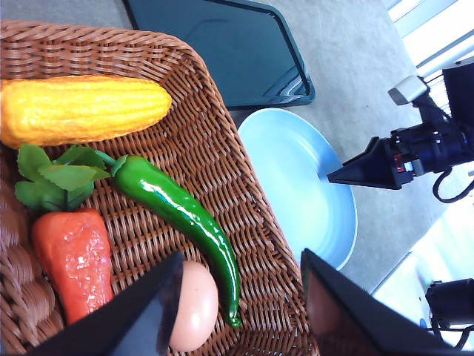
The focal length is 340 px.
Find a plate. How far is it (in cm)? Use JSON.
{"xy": [293, 159], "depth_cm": 43.9}
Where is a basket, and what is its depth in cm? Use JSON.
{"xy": [195, 144], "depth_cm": 30.8}
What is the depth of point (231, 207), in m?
0.299
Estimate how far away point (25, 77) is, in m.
0.236
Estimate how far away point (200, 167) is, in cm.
30.8
